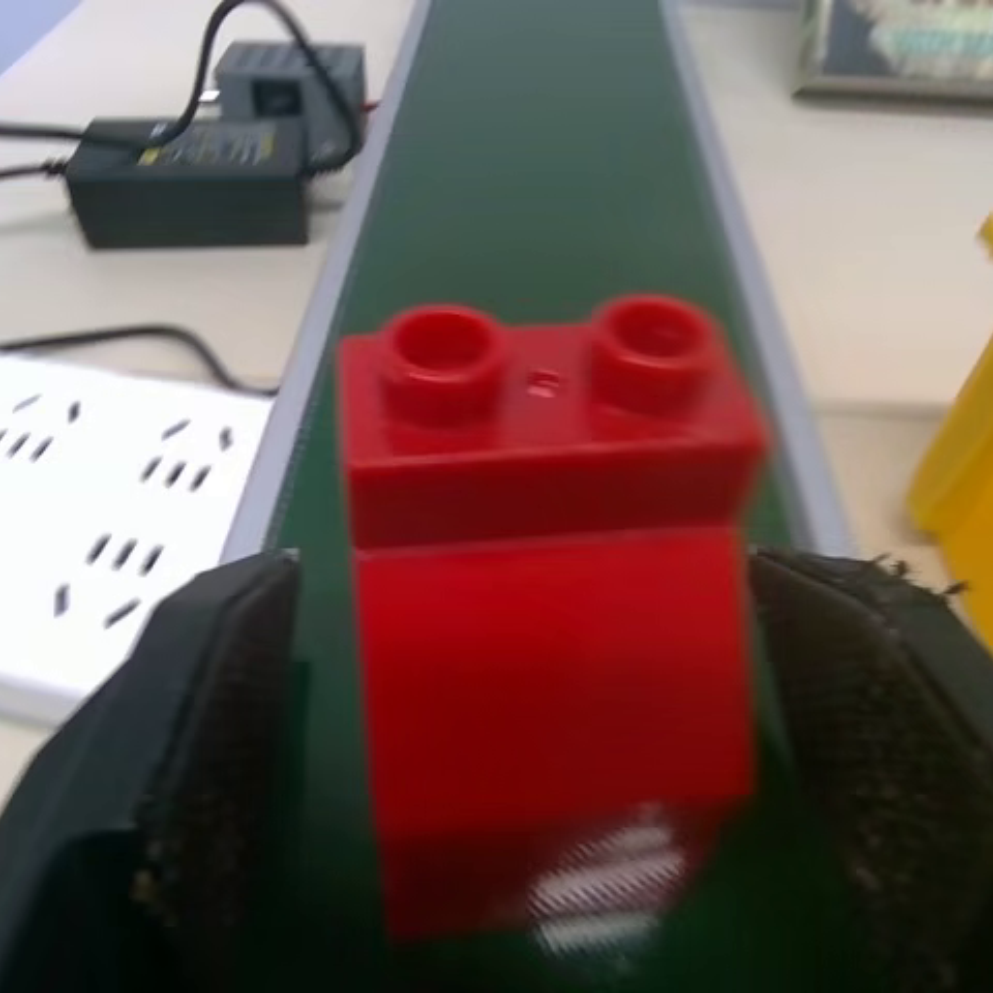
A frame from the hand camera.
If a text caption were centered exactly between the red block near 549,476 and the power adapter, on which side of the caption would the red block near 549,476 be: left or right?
right
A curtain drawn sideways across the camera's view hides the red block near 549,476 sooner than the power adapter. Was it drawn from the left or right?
right
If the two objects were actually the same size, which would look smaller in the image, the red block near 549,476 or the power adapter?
the power adapter
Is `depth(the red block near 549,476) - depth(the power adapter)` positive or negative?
negative
